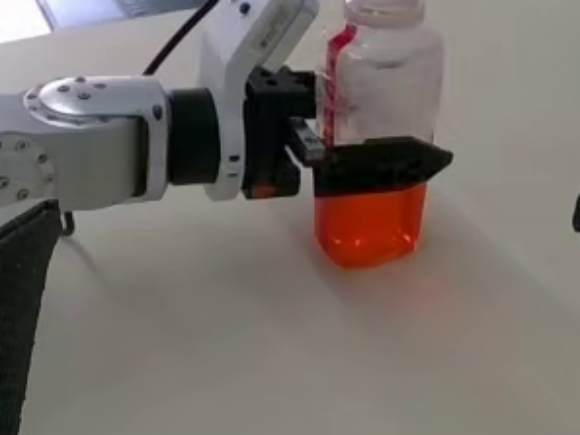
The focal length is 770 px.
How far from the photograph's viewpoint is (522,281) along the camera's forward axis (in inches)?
16.99

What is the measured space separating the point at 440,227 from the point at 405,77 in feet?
0.433

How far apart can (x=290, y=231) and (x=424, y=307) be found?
93 mm

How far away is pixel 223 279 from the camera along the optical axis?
42.5 centimetres

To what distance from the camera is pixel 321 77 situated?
379 millimetres

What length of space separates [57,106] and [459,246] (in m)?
0.242

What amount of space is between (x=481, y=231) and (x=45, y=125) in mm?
263

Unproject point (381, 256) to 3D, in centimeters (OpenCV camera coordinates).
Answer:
(4.9, 2.1, 42.8)

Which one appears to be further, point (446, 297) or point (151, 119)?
point (446, 297)

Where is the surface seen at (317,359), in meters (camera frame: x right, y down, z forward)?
(0.013, 0.069, 0.384)

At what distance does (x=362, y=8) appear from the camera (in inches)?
13.74

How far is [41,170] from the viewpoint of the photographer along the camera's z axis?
0.330 metres

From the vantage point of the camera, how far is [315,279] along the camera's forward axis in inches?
16.85

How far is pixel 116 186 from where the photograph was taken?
1.175 ft

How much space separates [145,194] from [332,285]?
0.118m

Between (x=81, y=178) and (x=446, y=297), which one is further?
(x=446, y=297)

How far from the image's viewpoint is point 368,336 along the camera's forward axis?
0.397 meters

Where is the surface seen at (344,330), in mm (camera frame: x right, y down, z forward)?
(27, 57, 399)

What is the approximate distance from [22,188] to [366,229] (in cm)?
17.8

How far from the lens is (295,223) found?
467 mm
